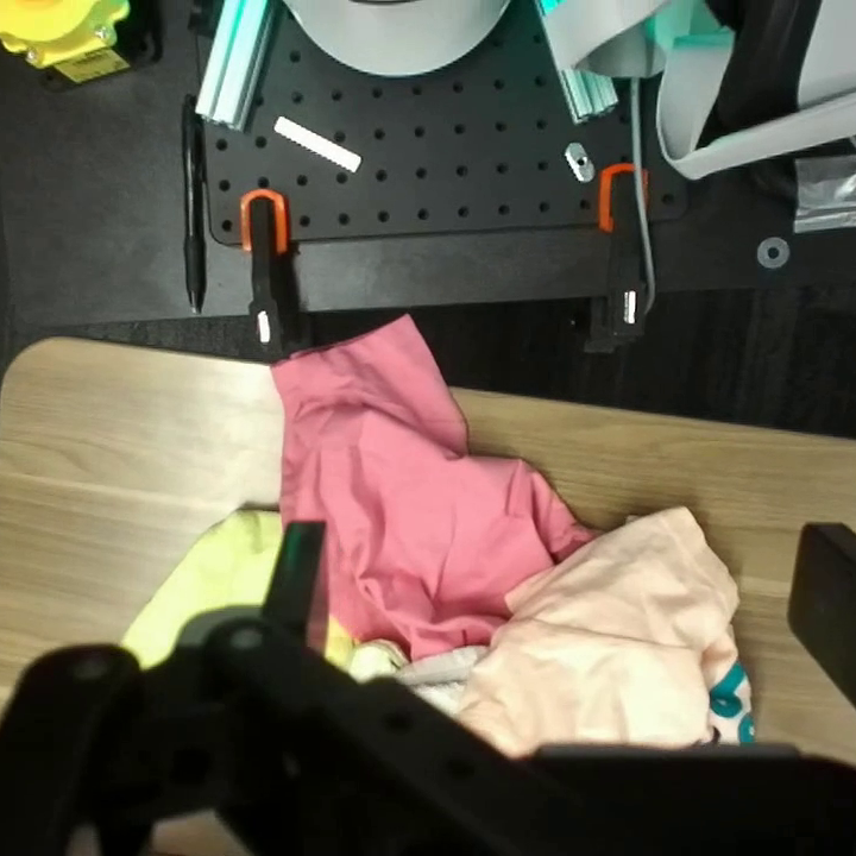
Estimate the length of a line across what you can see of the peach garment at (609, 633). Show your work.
Physical size ≈ 15.9 cm
Opposite edges: (491, 644), (729, 623)
Size in pixels = √((729 - 491)² + (644 - 623)²) = 239 px
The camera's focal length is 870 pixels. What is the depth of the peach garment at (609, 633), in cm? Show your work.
Depth = focal length × physical size / size in pixels = 870 × 15.9 / 239 = 57.9 cm
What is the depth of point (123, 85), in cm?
57.6
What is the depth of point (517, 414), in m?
0.624
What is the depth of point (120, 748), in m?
0.099
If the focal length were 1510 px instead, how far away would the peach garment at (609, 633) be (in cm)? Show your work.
Depth = focal length × physical size / size in pixels = 1510 × 15.9 / 239 = 100.5 cm
